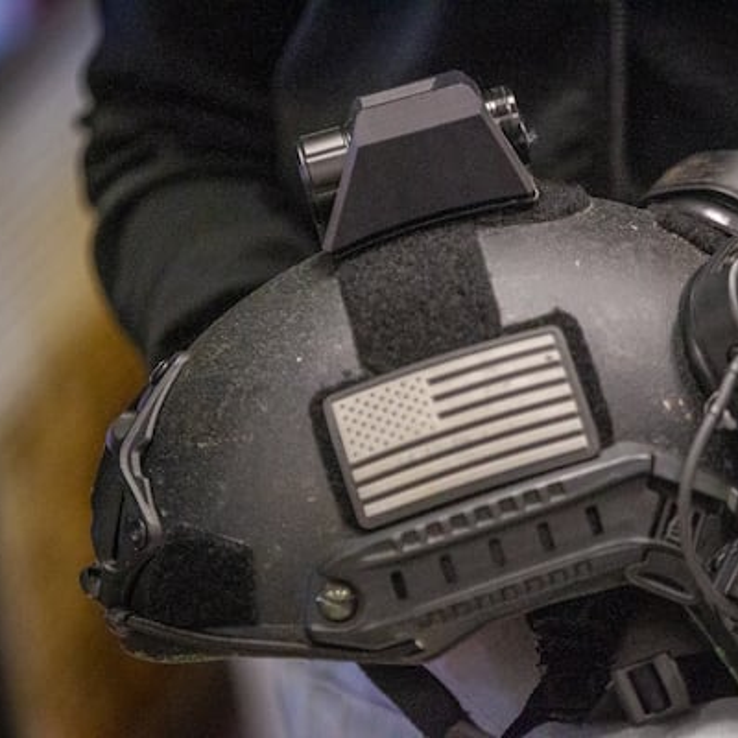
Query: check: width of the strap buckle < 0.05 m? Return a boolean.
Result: True
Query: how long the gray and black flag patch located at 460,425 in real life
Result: Roughly 0.079 m.
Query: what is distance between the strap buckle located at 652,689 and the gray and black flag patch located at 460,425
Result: Roughly 0.125 m.
